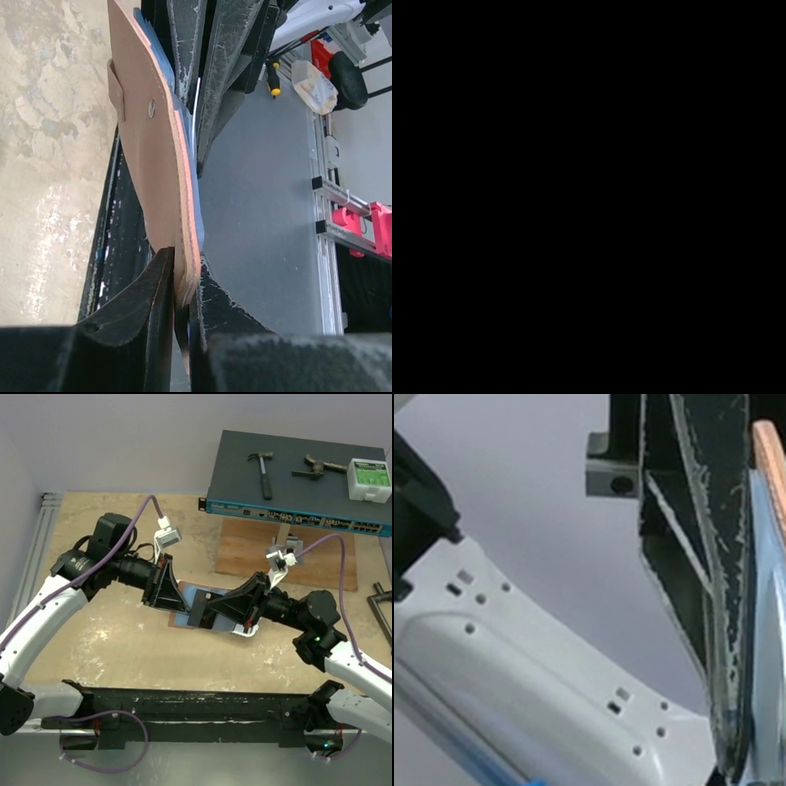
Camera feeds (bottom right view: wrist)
* **the thin pale card seen at 768,617 depth from viewpoint:** 14.9 centimetres
* **point 472,662 camera depth:** 48.7 centimetres
* **point 540,531 distance from viewpoint:** 77.8 centimetres
